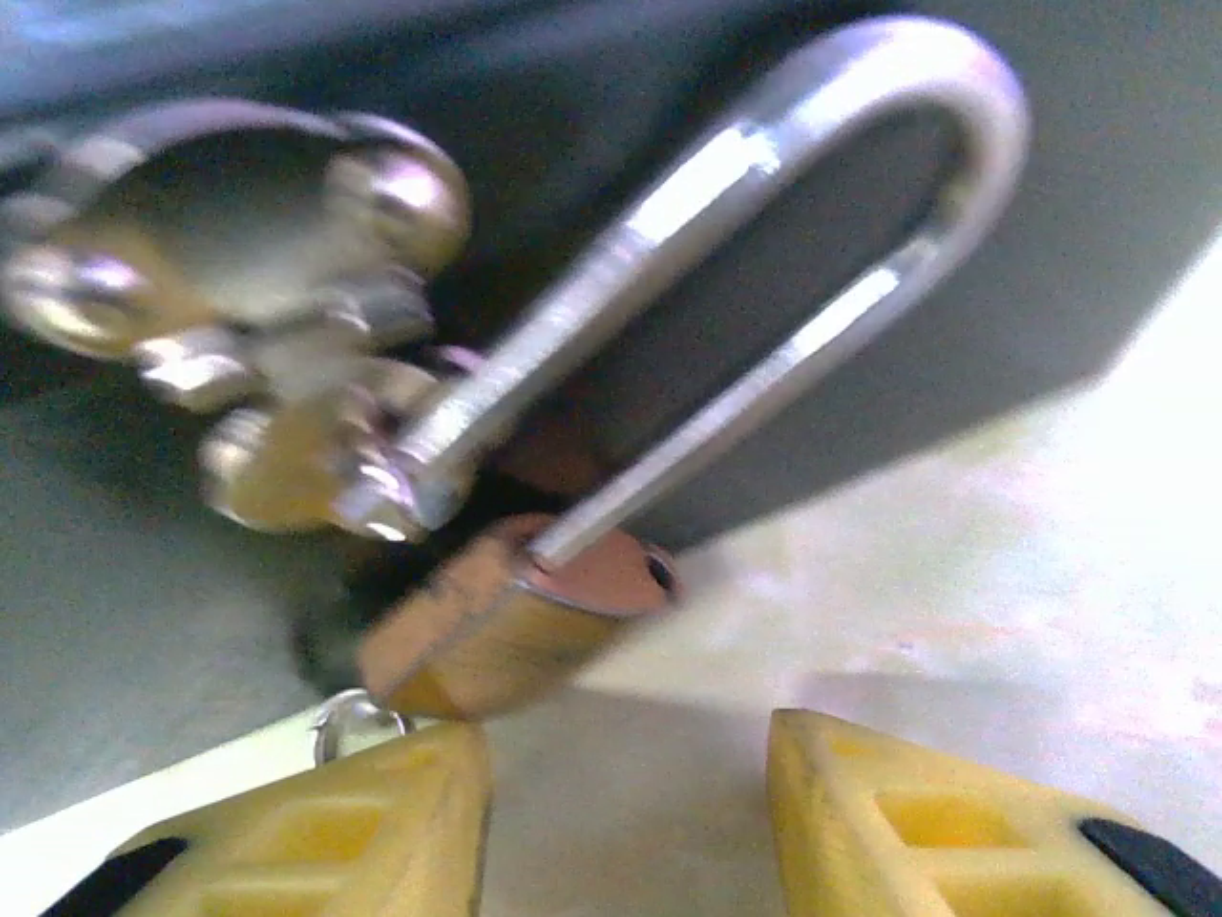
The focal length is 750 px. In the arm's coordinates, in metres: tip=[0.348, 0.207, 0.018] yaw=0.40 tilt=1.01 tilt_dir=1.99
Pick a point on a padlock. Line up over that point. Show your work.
Padlock: pixel (512, 621)
Going straight down, the gripper lands at: (632, 761)
Error right in the image ~ -0.012 m
Error up in the image ~ 0.008 m
Image right, in the arm's axes = (cos(yaw), sin(yaw)) = (cos(0.40), sin(0.40)) = (0.921, 0.389)
Image up, in the arm's axes = (-sin(yaw), cos(yaw)) = (-0.389, 0.921)
Move = error right * image right + error up * image up = -0.012 * (0.921, 0.389) + 0.008 * (-0.389, 0.921) = (-0.014, 0.003) m
Goal = tip + move = (0.348, 0.207) + (-0.014, 0.003) = (0.334, 0.210) m
Length of the move = sqrt((-0.014)**2 + 0.003**2) = 0.014 m
Lined up already (within 0.02 m)? 0.014 < 0.02, so yes
